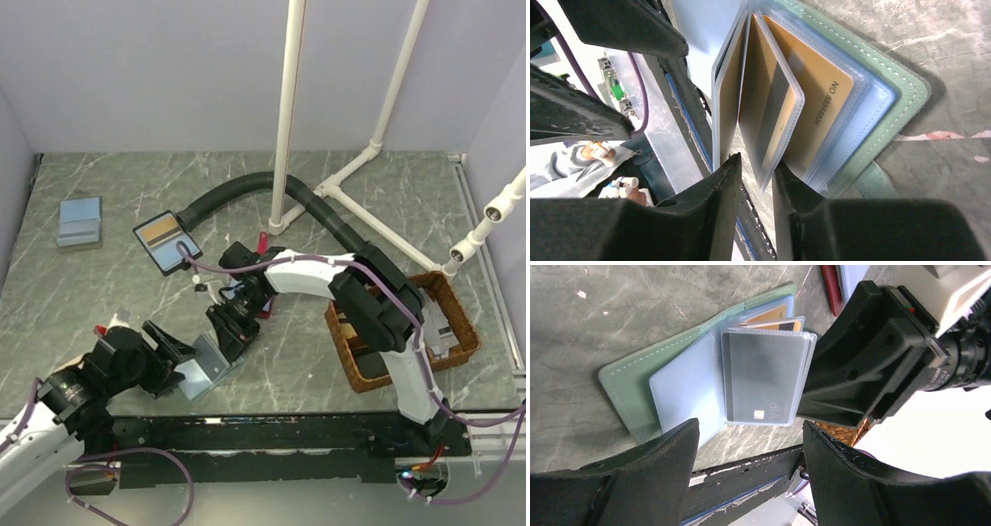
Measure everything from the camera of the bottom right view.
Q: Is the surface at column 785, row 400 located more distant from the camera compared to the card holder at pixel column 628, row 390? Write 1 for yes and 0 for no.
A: 1
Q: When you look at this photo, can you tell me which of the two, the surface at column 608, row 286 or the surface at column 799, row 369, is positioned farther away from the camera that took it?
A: the surface at column 799, row 369
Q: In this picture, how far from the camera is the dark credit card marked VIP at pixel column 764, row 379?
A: ~17 centimetres
